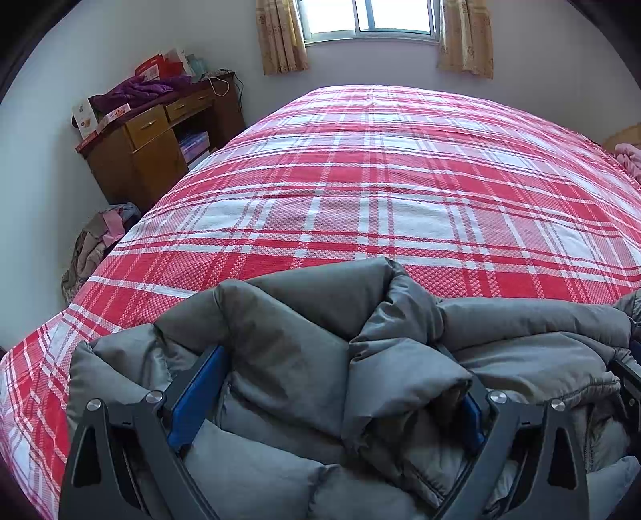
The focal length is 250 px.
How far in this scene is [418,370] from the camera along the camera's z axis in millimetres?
73

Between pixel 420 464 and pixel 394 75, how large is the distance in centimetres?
192.1

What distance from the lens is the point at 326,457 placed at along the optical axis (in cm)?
7.6

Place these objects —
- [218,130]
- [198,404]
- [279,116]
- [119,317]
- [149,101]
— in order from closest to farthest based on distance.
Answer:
[198,404] < [119,317] < [279,116] < [149,101] < [218,130]

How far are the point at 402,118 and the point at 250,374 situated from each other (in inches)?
17.34

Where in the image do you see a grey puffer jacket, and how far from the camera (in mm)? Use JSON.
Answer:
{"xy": [305, 360], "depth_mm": 90}

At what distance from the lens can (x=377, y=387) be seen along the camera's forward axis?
0.07 meters

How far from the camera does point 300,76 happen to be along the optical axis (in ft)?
4.52

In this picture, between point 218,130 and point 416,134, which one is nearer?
point 416,134

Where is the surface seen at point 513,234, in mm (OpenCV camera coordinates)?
(145, -32, 146)

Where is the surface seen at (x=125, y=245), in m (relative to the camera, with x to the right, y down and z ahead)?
(-0.219, -0.034, 0.210)

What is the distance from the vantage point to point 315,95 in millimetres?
647

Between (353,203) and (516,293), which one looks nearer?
(516,293)

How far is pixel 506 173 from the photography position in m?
0.21

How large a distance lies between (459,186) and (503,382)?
177 mm

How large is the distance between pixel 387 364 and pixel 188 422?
0.242ft

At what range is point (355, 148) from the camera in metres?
0.26

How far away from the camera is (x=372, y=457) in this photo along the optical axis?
0.07m

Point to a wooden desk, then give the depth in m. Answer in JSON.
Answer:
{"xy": [152, 136], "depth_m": 0.923}

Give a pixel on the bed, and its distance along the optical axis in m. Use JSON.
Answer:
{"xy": [401, 192], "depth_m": 0.190}
